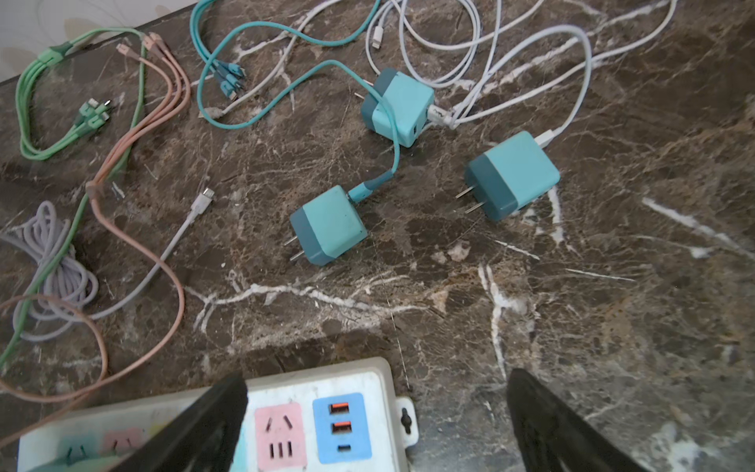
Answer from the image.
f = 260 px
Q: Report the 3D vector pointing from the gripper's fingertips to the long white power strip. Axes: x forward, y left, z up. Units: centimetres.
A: (7.0, 3.0, -5.8)
